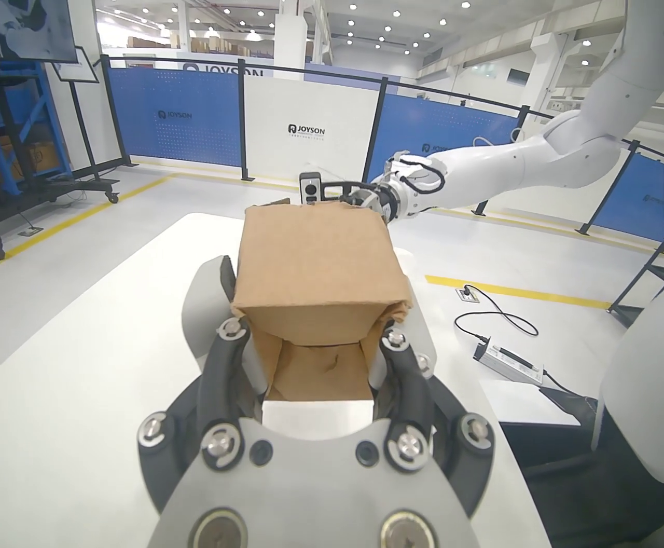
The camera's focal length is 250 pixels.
The spot at (x=376, y=203) has a depth from the camera of 0.35 m.
The scene depth at the spot at (x=201, y=135) is 2.75 m.
The range from the camera to the spot at (x=242, y=13) is 3.95 m.
Of the spot at (x=428, y=293) and the spot at (x=111, y=159), the camera is farther from the spot at (x=111, y=159).
The camera is separated from the spot at (x=460, y=27) by 4.67 m.
From the lens, the spot at (x=184, y=79) is about 2.44 m away.
Going straight from the spot at (x=460, y=27) to the spot at (x=428, y=293) covers 7.21 m.
